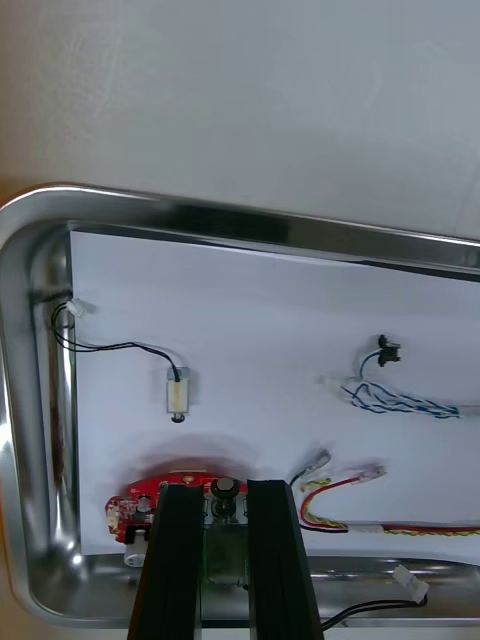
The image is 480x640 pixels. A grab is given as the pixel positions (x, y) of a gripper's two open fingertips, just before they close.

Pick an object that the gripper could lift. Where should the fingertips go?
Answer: [[140, 382], [208, 360]]

